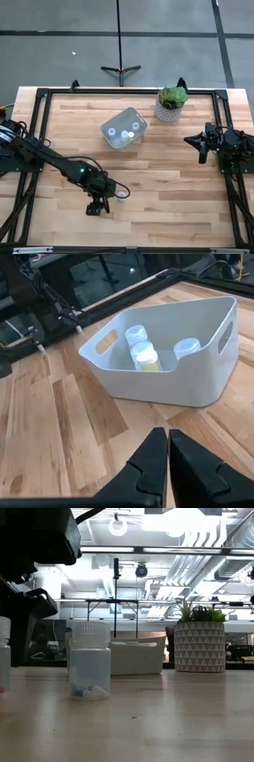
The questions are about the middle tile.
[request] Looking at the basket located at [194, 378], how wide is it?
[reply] 19.9 cm
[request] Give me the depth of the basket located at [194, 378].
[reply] 30.1 cm
